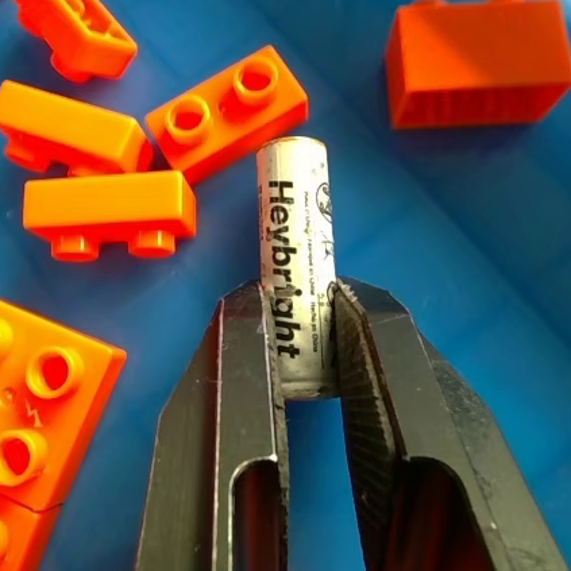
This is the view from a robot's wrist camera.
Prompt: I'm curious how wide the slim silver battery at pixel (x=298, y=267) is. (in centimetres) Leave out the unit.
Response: 1.3

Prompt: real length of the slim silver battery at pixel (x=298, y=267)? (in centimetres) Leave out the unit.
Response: 4.5

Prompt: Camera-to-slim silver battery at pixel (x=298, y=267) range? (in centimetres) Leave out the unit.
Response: 9.1

